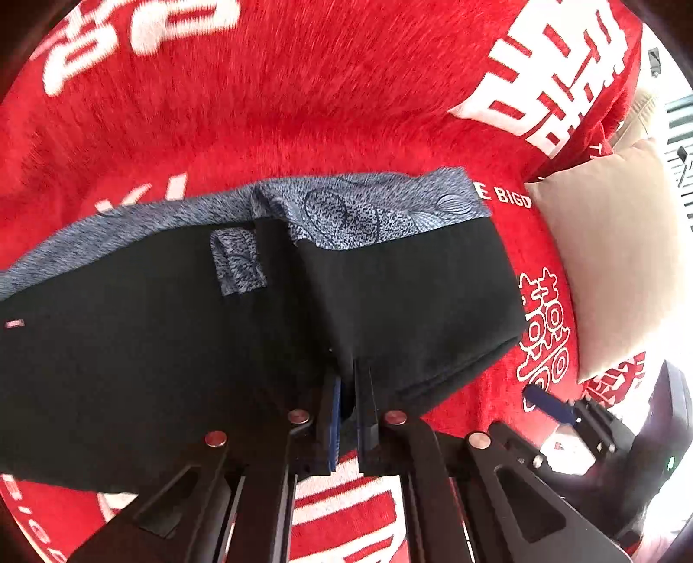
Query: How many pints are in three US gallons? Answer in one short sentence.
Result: Three US gallons is 24 US pints.
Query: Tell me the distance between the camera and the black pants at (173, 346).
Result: about 12.9 centimetres
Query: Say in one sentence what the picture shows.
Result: A dark gripper is over a partly folded black garment with a grey-blue patterned edge, lying on a red blanket with white characters.
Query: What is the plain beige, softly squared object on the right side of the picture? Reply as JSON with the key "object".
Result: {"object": "pillow"}
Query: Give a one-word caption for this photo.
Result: Folding
